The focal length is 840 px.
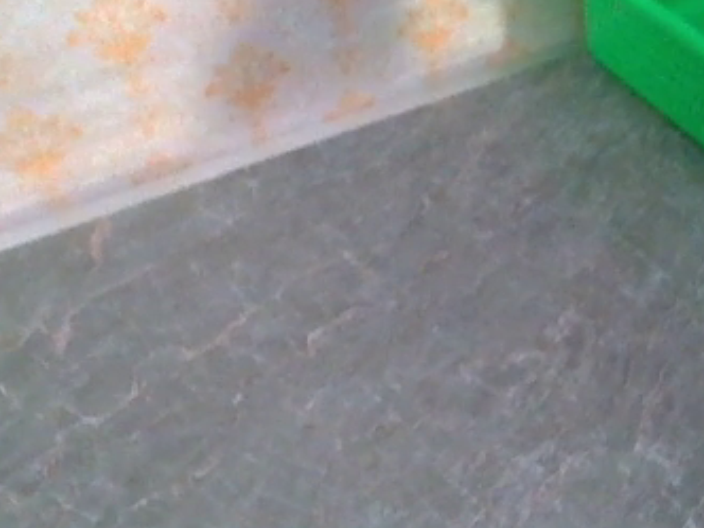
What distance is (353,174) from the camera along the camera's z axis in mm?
552

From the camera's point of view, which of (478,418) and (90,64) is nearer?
(478,418)

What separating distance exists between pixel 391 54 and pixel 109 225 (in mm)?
233

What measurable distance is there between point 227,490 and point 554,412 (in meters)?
0.166

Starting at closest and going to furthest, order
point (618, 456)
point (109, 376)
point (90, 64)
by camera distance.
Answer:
point (618, 456) → point (109, 376) → point (90, 64)

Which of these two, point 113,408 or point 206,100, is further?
point 206,100

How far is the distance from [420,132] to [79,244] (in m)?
0.234

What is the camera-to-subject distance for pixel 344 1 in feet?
1.842

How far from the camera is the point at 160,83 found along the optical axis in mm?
542

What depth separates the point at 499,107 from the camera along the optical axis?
1.941ft

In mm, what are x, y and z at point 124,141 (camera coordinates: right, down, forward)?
(-147, -80, 559)

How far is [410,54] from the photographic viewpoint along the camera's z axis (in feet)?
2.018

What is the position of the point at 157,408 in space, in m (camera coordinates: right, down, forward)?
(-0.099, 0.074, 0.440)

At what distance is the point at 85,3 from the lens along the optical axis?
0.489 metres

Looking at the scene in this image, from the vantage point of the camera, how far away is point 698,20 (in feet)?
2.122

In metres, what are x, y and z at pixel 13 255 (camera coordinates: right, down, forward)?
(-0.201, -0.005, 0.520)

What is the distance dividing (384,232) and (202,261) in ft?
0.363

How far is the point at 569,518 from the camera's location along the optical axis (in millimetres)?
382

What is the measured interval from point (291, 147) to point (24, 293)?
0.191 meters

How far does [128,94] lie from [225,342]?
7.13 inches

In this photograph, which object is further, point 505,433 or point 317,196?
point 317,196

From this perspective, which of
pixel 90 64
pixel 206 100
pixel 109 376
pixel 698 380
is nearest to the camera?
pixel 698 380

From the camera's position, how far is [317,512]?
395mm
